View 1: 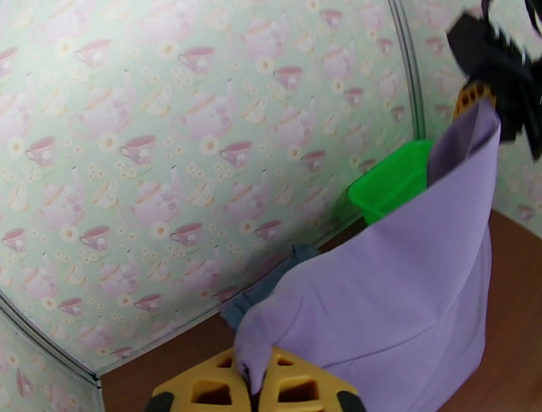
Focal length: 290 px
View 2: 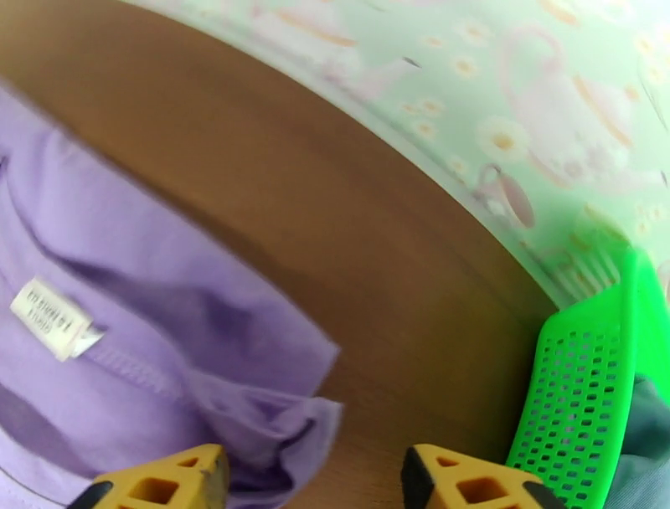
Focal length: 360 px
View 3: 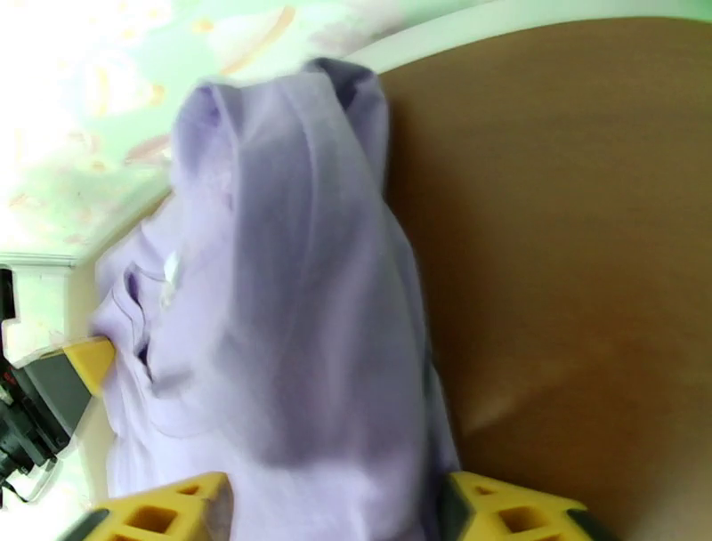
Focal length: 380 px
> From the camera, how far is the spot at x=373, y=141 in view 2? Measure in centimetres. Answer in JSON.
{"value_cm": 19.4}
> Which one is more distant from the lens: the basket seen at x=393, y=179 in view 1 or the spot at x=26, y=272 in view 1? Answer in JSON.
{"value": "basket seen at x=393, y=179 in view 1"}
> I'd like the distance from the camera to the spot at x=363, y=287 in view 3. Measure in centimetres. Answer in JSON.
{"value_cm": 8.0}
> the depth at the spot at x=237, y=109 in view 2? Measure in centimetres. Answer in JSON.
{"value_cm": 16.2}
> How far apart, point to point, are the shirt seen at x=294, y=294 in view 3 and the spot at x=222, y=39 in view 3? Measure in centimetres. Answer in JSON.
{"value_cm": 13.1}
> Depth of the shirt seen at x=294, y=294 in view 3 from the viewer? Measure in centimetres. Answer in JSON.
{"value_cm": 8.2}
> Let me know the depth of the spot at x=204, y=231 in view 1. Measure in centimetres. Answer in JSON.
{"value_cm": 57.9}
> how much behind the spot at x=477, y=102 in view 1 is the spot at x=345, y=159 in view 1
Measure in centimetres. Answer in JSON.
{"value_cm": 49.8}
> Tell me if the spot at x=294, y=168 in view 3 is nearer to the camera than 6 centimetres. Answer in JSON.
{"value": false}
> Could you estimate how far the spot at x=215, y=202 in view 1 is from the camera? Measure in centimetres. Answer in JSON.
{"value_cm": 56.4}
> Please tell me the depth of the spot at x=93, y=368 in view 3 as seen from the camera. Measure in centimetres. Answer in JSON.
{"value_cm": 19.1}
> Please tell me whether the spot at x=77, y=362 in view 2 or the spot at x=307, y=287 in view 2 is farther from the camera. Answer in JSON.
{"value": "spot at x=307, y=287 in view 2"}
